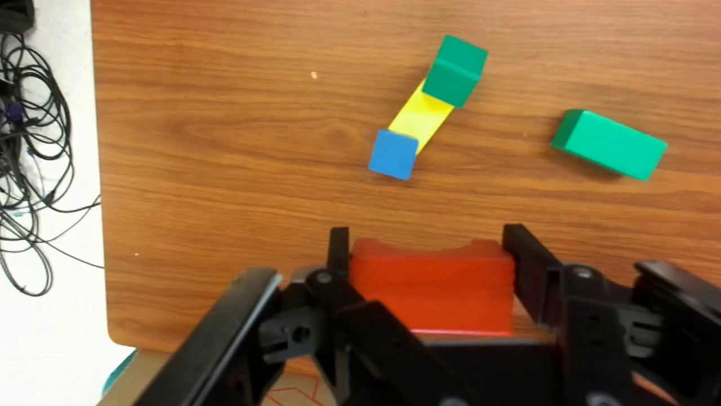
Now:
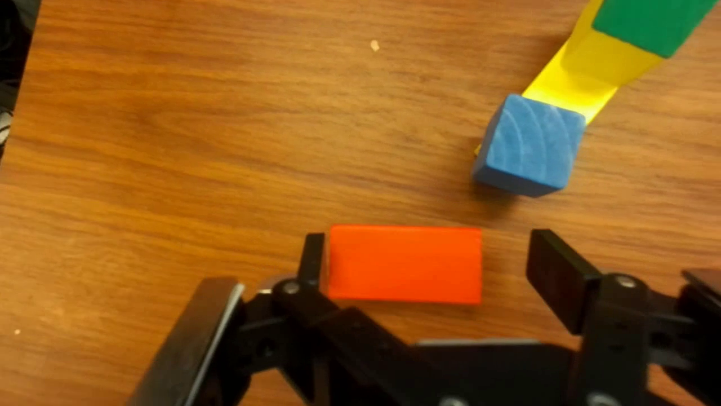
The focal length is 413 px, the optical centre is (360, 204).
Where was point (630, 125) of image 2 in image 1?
[466, 122]
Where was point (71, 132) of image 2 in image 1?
[135, 139]
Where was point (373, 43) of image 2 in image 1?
[312, 73]
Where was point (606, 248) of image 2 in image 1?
[450, 194]
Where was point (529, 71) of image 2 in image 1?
[408, 90]
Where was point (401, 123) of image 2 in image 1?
[334, 126]
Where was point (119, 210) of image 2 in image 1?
[176, 185]
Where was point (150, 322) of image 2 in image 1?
[207, 244]
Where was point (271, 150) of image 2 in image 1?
[259, 146]
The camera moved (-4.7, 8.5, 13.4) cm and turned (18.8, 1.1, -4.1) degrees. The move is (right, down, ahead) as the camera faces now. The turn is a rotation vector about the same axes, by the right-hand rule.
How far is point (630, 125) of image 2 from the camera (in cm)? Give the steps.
In image 1: (466, 122)
Lens distortion: small
With the camera's turn undone = (466, 122) rotated by (-18.8, -1.1, 4.1) degrees = (457, 266)
Shift in x = 457 - 630 = -173 px
Pixels from centre = 457 - 360 = 97 px
Depth = (focal length * move right - pixels from centre * move ahead) / shift = (413 * (-4.7) - 97 * 13.4) / (-173) = (-1941.1 - 1299.8) / (-173) = -3240.9 / (-173) = 18.7 cm
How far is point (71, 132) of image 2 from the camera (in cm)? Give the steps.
In image 1: (135, 139)
Lens distortion: small
With the camera's turn undone = (135, 139) rotated by (-18.8, -1.1, 4.1) degrees = (126, 259)
Shift in y = 259 - 132 = 127 px
Pixels from centre = 259 - 204 = 55 px
Depth = (focal length * move down - pixels from centre * move ahead) / shift = (413 * 8.5 - 55 * 13.4) / 127 = (3510.5 - 737) / 127 = 2773.5 / 127 = 21.8 cm
